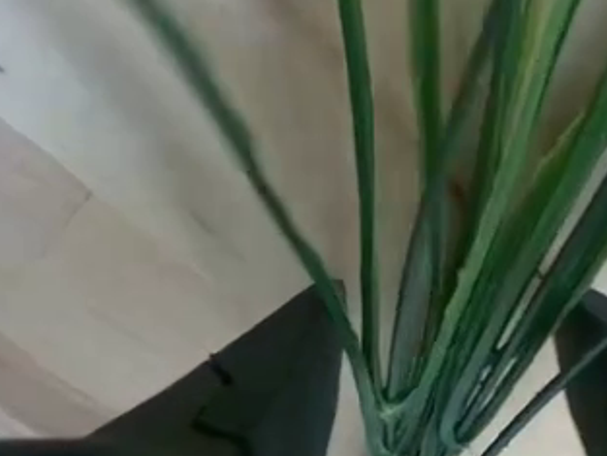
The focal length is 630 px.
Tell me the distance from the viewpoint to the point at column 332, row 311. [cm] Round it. 10
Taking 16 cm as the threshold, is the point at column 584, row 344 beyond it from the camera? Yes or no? No.
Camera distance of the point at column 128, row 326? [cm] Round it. 11
